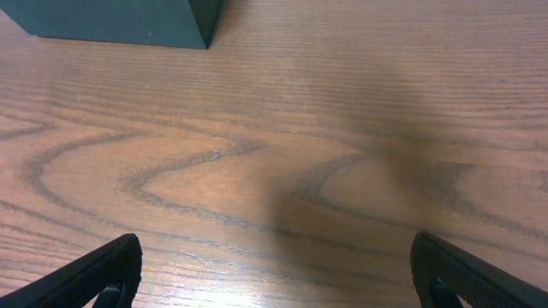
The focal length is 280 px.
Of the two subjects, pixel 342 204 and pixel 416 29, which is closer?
pixel 342 204

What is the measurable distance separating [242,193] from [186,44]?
0.525ft

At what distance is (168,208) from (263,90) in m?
0.13

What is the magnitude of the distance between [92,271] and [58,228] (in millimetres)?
184

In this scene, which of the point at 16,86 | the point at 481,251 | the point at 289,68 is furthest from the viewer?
the point at 16,86

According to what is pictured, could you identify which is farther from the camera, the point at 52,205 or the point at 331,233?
the point at 52,205

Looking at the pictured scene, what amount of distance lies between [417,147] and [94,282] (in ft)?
0.71

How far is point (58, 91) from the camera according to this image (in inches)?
10.51

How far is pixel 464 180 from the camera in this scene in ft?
0.66

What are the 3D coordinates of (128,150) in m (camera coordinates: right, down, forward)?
(-0.122, -0.002, 0.235)

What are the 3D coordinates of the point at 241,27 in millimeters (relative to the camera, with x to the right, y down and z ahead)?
(-30, -126, 278)

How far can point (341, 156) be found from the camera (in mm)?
216

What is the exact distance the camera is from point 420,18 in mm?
262

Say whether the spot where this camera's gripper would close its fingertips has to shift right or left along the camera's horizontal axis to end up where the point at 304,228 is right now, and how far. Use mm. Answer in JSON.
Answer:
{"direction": "right", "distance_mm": 24}

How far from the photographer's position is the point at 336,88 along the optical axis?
24.0 centimetres

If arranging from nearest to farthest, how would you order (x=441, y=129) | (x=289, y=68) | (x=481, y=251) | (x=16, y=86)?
(x=481, y=251), (x=441, y=129), (x=289, y=68), (x=16, y=86)

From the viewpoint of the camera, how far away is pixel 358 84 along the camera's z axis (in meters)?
0.24

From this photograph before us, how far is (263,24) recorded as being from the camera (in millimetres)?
277

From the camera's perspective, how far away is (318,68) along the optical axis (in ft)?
0.82

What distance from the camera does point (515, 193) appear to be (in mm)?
194

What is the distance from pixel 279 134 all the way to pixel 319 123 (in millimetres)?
34

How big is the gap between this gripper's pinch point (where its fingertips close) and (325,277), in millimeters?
108

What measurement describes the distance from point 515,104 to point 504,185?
0.07m

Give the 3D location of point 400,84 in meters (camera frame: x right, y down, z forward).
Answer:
(0.110, -0.059, 0.236)

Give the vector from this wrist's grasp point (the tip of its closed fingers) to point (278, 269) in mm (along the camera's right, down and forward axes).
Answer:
(5, 45, 94)

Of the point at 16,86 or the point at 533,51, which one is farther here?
the point at 16,86

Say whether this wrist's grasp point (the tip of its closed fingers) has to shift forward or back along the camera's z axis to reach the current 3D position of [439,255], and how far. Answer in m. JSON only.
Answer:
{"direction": "back", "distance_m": 0.018}
